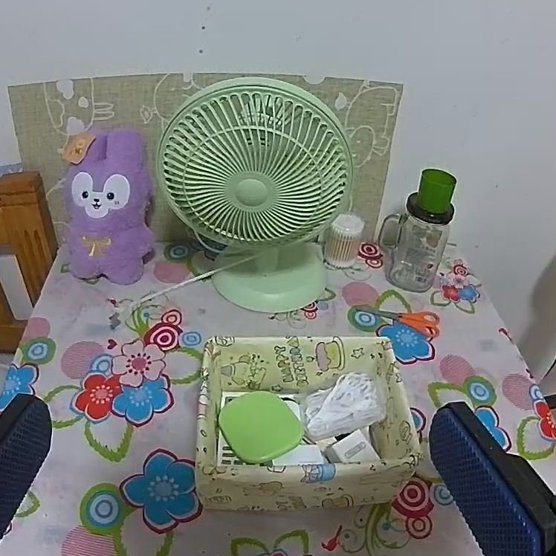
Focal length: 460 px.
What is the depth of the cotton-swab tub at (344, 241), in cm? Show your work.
Physical span ≈ 9.0 cm
Edges: (335, 267), (350, 212)
Span in pixels = √((350 − 335)² + (267 − 212)²) = 57 px
Distance = focal length × physical span / span in pixels = 460 × 9.0 / 57 = 72.6 cm
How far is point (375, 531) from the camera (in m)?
0.385
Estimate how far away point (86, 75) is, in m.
0.589
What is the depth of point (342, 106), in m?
0.640
